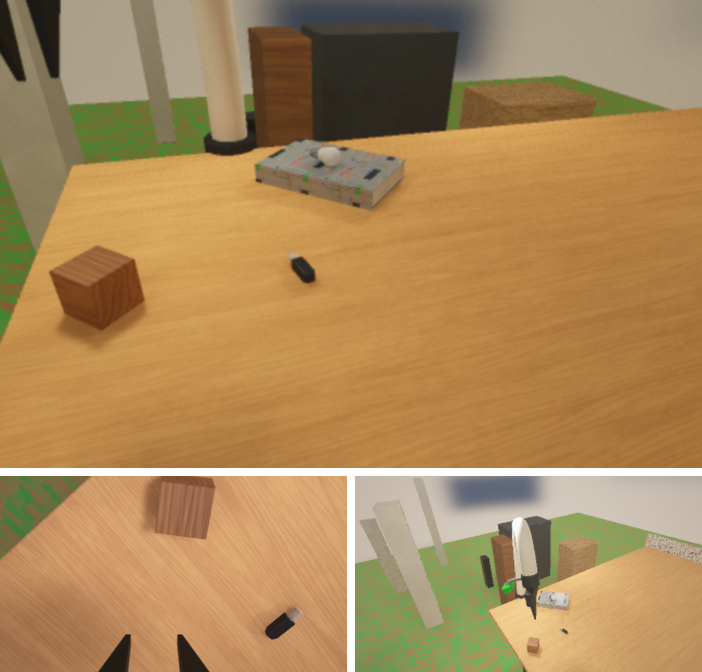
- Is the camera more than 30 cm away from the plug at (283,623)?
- Yes.
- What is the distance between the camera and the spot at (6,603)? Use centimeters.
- 42.2 cm.
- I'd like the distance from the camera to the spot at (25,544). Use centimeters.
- 38.2 cm.
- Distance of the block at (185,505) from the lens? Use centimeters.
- 30.1 cm.
